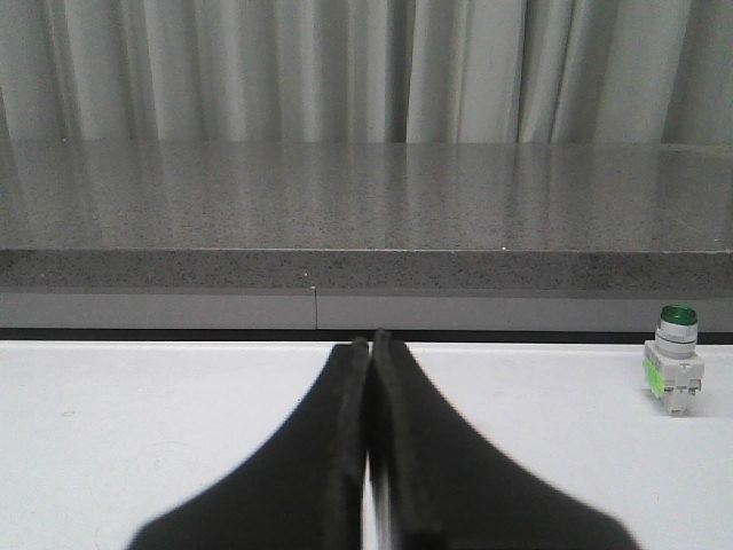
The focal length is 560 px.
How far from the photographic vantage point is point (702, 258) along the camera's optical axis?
50.5cm

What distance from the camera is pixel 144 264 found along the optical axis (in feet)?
1.71

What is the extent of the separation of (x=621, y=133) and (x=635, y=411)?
0.85m

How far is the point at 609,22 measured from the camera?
3.558 ft

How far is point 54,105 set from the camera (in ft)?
3.69

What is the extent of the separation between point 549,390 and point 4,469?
40.9 centimetres

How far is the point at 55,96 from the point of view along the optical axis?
1.12 metres

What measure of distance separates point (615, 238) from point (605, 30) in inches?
28.31

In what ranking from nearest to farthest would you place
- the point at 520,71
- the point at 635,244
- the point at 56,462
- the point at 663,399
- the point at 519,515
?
the point at 519,515
the point at 56,462
the point at 663,399
the point at 635,244
the point at 520,71

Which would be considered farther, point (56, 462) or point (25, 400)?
point (25, 400)

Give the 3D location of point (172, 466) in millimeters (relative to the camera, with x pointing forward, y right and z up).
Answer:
(387, -134, -149)

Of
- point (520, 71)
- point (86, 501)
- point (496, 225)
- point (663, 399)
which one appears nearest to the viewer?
point (86, 501)

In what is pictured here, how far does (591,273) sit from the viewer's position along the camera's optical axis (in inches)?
20.26

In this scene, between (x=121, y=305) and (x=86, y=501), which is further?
(x=121, y=305)

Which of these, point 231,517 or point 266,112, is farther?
point 266,112

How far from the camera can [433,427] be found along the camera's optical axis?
3.29 inches

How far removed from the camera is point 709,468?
38.4cm

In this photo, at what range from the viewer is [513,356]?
0.52 meters

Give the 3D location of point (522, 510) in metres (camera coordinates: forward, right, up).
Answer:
(0.062, 0.017, -0.028)

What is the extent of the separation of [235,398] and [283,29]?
0.80m

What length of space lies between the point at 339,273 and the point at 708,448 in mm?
317

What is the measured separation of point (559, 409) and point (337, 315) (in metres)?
0.22

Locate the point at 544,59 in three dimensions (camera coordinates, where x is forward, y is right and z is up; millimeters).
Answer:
(1043, 327, 351)
